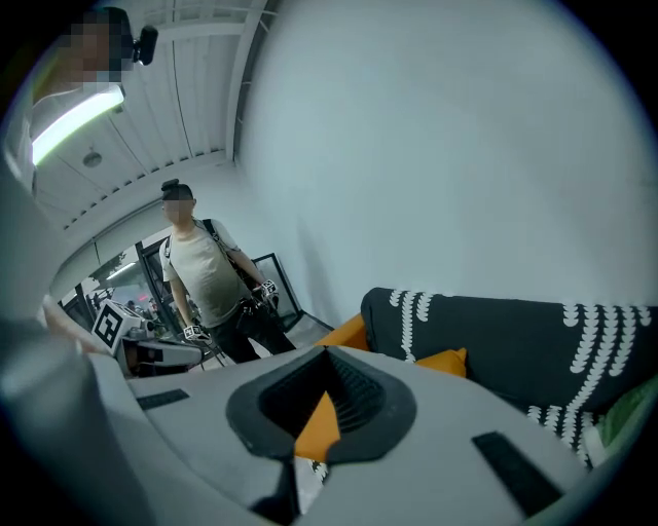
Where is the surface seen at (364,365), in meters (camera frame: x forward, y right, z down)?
(0.076, 0.019, 0.055)

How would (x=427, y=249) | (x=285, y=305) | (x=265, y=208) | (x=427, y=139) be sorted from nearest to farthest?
(x=427, y=139) → (x=427, y=249) → (x=265, y=208) → (x=285, y=305)

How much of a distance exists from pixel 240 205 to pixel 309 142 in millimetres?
1654

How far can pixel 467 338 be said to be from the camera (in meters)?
0.349

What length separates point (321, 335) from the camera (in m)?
1.564

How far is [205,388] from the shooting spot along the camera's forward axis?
43mm

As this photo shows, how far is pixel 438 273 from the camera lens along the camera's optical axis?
46.3 centimetres

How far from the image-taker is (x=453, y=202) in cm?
34.9

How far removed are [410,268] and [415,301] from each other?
0.406 feet

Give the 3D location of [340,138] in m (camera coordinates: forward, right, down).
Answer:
(0.547, 0.048, -0.537)

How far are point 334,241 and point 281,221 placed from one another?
0.707 metres

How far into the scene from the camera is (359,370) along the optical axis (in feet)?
0.230

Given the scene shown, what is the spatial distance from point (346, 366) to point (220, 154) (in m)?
2.798

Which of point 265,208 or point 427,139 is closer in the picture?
point 427,139

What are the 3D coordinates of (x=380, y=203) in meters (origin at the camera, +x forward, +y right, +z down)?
(0.546, 0.193, -0.231)

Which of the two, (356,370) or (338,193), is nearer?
(356,370)

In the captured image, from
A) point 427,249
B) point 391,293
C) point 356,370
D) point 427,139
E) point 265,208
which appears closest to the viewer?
point 356,370

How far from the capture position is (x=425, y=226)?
0.447m

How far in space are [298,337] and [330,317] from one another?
2.084ft

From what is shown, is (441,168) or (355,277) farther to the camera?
(355,277)

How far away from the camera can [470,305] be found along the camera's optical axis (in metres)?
0.360

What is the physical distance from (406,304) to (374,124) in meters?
0.661

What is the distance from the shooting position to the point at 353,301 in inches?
37.77
